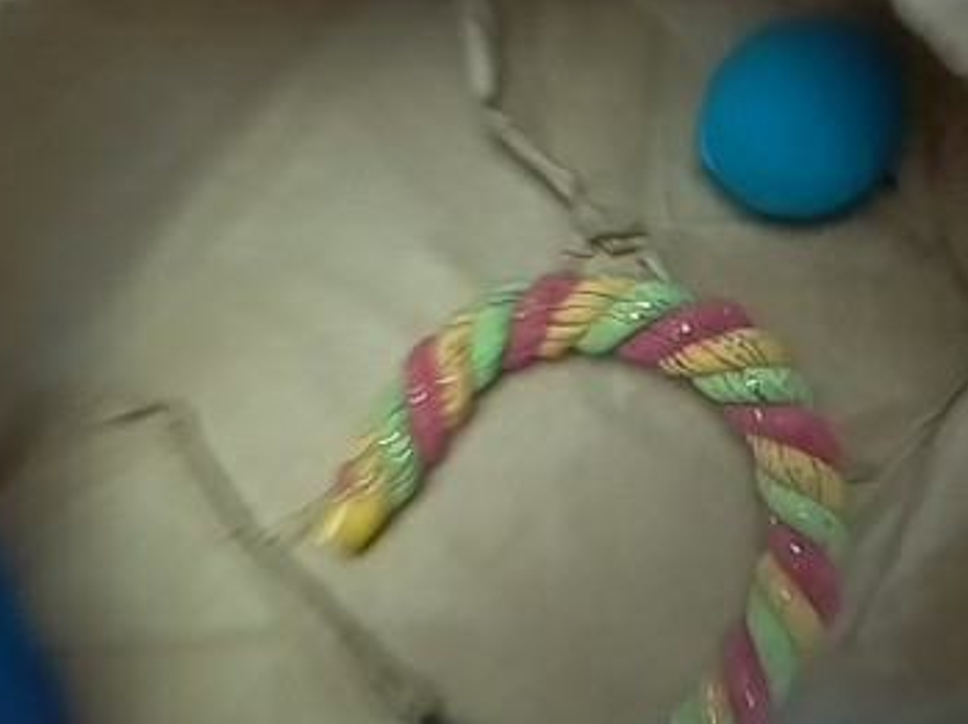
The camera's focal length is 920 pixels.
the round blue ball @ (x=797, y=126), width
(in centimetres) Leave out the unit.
3.9

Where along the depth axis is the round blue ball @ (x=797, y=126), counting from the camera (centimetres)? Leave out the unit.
17.5

